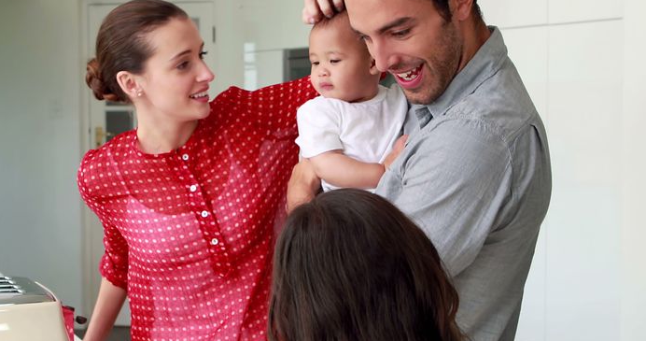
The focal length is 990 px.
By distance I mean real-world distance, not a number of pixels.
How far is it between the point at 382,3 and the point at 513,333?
621mm

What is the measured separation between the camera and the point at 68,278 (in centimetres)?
618

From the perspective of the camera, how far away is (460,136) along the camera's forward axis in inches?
55.9

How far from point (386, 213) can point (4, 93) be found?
17.5ft

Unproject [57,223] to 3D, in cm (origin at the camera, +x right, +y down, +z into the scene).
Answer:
(-167, 34, 615)

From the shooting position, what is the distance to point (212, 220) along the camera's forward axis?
203cm

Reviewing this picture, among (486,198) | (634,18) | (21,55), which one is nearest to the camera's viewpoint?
(486,198)

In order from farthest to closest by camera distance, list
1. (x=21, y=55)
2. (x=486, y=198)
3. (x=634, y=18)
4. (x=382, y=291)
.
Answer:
(x=21, y=55) → (x=634, y=18) → (x=486, y=198) → (x=382, y=291)

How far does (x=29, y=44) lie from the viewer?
19.7ft

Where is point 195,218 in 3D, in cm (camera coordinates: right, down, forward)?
(-26, 10, 202)

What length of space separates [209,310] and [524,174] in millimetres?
851

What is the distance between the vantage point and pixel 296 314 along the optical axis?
3.73 ft

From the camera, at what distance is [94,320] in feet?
6.83

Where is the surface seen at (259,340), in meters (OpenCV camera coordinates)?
(-0.13, 0.35, 2.06)

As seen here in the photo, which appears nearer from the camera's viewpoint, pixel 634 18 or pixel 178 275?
pixel 178 275

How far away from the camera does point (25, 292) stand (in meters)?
1.74

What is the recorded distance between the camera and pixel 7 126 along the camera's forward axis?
239 inches

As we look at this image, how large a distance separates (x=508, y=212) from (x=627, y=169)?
1451 mm

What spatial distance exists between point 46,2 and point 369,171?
177 inches

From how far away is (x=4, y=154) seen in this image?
6.11m

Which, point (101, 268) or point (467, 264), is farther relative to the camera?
point (101, 268)

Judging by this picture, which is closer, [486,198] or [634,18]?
[486,198]

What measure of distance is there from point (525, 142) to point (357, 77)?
2.09 feet
